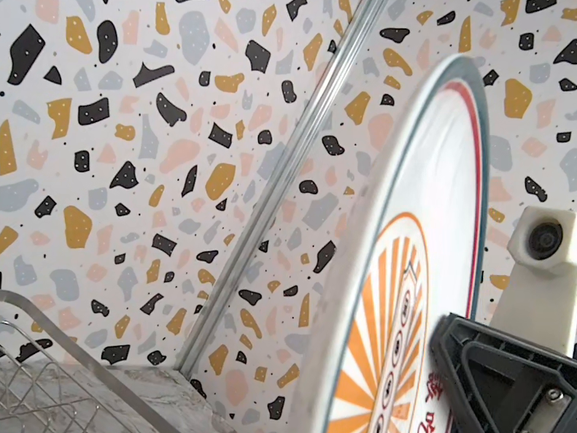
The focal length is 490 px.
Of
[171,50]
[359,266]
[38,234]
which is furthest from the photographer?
[171,50]

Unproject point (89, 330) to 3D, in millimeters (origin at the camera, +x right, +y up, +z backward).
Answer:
(-313, -169, -738)

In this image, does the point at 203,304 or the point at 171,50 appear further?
the point at 203,304

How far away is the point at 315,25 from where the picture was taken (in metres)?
0.869

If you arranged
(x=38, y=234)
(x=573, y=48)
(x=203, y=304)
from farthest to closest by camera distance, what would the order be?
(x=203, y=304)
(x=573, y=48)
(x=38, y=234)

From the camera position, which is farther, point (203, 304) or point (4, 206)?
point (203, 304)

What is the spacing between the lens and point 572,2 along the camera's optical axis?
830 millimetres

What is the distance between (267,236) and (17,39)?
52.0 cm

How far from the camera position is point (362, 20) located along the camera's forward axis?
36.69 inches

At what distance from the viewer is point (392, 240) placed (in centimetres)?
13.9

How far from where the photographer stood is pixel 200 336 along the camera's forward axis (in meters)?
0.926

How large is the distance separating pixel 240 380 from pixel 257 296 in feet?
0.490

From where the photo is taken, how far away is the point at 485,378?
22.4 centimetres

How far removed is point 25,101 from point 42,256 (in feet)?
0.616

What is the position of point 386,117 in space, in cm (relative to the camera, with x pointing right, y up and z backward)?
(16.9, 15.3, -90.0)

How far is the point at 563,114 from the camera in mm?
792

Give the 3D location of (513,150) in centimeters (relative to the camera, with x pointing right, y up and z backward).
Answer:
(35.1, 9.0, -80.6)

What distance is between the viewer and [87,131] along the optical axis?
625 mm

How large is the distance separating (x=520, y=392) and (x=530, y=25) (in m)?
0.769

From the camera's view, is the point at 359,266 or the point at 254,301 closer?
the point at 359,266

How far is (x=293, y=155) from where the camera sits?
935mm

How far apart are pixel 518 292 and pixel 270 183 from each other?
686 millimetres

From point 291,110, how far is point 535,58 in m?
0.395
